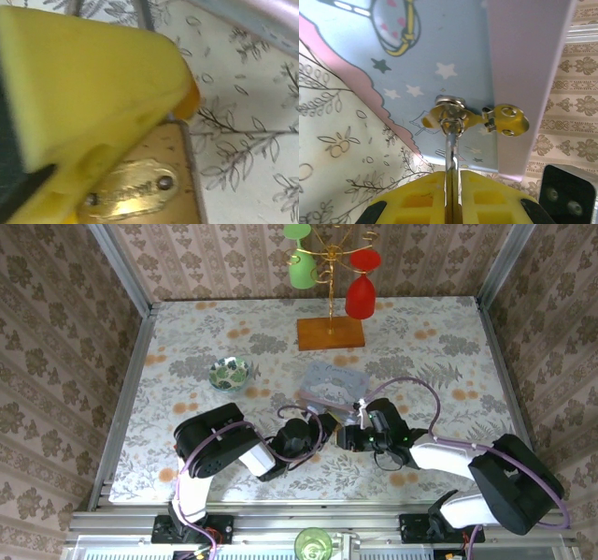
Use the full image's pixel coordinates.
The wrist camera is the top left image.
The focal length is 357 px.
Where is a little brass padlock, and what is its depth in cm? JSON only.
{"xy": [147, 188], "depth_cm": 7.8}
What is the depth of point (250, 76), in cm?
11.8
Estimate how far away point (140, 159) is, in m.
0.079
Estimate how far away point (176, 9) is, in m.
0.138
